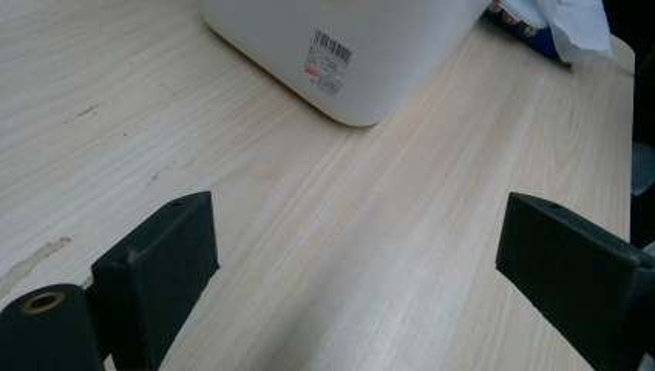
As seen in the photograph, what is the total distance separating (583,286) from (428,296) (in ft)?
0.407

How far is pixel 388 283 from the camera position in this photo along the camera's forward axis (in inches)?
7.31

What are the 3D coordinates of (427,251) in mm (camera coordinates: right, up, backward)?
(61, -40, -204)

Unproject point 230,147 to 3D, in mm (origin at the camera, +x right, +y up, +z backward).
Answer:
(-59, 23, -204)

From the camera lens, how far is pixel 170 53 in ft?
0.755

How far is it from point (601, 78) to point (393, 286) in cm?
40.4

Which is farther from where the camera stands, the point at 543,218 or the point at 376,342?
the point at 376,342

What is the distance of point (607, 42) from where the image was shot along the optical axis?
34.6 cm

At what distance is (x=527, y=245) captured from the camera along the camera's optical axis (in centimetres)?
8.7

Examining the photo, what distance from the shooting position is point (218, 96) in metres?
0.222

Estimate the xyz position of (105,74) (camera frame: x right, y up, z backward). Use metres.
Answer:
(-0.138, 0.069, -0.207)

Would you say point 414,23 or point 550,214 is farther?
point 414,23

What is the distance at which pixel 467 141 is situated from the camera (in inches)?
10.54

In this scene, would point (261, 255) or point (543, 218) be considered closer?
point (543, 218)

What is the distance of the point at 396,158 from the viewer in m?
0.237

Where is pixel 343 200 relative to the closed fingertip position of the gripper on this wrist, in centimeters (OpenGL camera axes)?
(0.0, -0.1, -9.3)

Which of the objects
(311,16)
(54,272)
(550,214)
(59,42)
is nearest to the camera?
(550,214)

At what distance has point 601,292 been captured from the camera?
67 millimetres

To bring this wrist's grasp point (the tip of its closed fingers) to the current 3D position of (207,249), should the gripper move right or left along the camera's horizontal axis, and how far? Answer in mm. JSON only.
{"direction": "left", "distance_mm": 41}

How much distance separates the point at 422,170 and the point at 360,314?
0.112m

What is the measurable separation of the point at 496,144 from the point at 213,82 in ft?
0.739

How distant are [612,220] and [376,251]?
0.214 m

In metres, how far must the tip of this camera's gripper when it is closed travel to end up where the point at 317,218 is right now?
0.084

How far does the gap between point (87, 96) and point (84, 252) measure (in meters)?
0.098

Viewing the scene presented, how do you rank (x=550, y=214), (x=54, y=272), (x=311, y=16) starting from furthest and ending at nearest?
(x=311, y=16) > (x=54, y=272) > (x=550, y=214)

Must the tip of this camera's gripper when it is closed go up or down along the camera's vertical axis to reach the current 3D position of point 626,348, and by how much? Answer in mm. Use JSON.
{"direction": "down", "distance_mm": 24}

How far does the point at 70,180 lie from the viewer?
16.8cm
